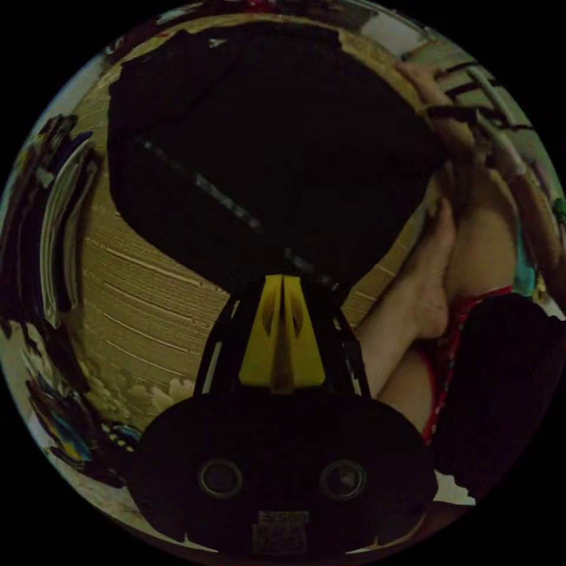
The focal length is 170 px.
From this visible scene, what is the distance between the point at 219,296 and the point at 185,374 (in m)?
0.17

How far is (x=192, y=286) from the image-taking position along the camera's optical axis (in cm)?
21.1

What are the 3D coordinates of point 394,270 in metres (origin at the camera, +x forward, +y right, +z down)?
(0.268, 0.204, -0.035)

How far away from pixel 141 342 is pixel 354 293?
380mm

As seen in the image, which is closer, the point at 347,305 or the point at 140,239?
the point at 140,239

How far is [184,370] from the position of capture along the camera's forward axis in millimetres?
245

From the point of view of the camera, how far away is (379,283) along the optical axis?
269 millimetres

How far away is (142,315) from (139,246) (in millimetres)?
108

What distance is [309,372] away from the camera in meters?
0.07

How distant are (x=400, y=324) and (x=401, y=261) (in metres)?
0.12

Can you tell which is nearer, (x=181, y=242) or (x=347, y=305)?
(x=181, y=242)

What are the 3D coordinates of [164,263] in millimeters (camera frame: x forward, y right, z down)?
(196, -167, -35)

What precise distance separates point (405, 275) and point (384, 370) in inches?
6.34

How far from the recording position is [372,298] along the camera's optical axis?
272 mm

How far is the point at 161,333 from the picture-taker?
220mm

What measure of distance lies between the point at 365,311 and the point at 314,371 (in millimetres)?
247

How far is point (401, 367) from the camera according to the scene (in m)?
0.24

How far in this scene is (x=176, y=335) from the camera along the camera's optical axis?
8.87 inches

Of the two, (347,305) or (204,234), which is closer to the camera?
(204,234)

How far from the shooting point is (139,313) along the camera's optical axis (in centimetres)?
20.6

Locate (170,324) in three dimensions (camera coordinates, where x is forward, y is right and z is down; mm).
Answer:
(219, -176, 55)
